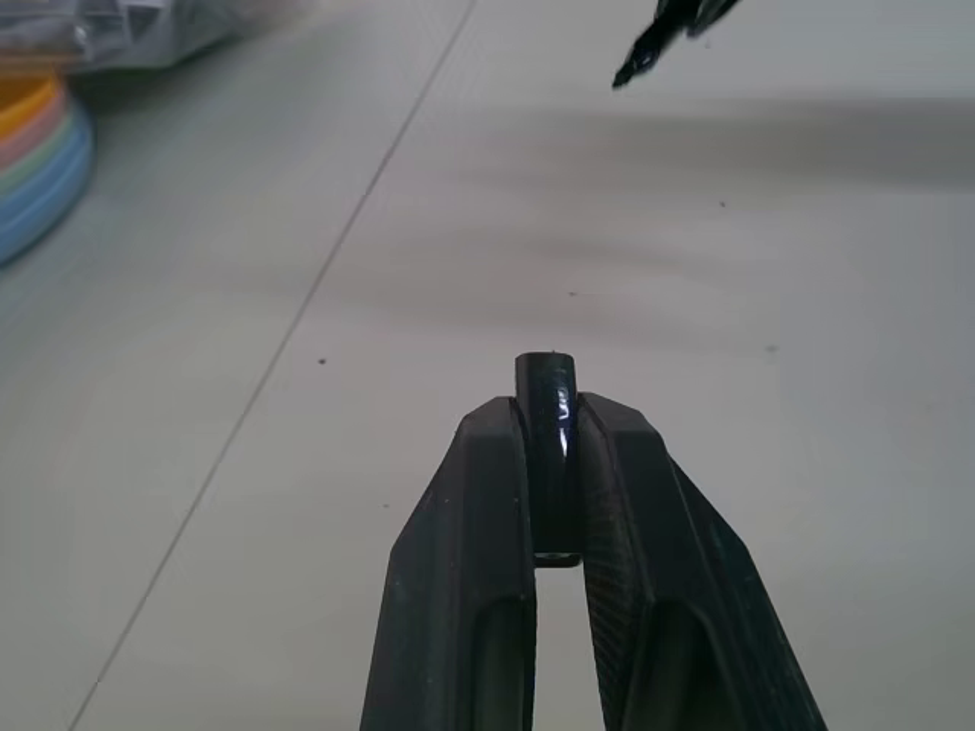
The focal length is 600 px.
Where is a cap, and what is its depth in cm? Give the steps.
Pixel: (546, 399)
Opposite edges: (544, 352), (551, 566)
Apparent span = √((551 - 544)² + (566 - 352)²) = 214 px
Real span ≈ 3.2 cm
Depth = focal length × real span / apparent span = 600 × 3.2 / 214 = 9.0 cm
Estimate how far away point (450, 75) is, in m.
0.382
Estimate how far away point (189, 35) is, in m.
0.347
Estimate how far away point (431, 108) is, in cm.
36.0
